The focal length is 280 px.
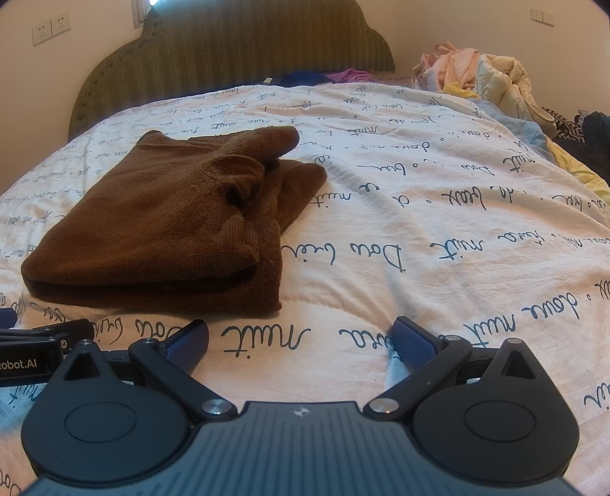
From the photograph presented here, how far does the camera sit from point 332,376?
124 mm

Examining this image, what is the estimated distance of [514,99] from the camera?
1.604 ft

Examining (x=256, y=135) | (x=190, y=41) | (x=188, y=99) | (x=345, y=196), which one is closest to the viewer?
(x=256, y=135)

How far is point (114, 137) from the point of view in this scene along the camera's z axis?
443 millimetres

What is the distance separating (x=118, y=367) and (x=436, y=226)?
210 mm

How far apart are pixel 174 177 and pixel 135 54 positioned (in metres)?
1.081

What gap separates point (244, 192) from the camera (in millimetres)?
170

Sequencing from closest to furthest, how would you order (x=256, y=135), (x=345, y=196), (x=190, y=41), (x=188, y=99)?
(x=256, y=135) < (x=345, y=196) < (x=188, y=99) < (x=190, y=41)

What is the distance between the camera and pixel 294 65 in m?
1.273

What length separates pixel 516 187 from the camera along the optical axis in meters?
0.221

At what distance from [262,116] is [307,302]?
409 mm

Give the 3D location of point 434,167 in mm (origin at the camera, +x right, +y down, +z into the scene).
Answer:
(135, -92, 259)

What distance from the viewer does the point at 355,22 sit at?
4.388 feet

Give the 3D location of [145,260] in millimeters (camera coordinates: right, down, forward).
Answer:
(-82, 2, 134)

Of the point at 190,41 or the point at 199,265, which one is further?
the point at 190,41

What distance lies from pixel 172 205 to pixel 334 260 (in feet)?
0.351

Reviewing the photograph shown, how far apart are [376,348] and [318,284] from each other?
51mm

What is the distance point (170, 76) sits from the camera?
0.917 metres

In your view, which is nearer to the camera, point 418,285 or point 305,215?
point 418,285

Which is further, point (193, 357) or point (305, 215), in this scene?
point (305, 215)

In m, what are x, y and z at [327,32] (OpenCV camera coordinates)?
(0.149, -1.305, 1.269)

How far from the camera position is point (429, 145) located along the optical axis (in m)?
0.313
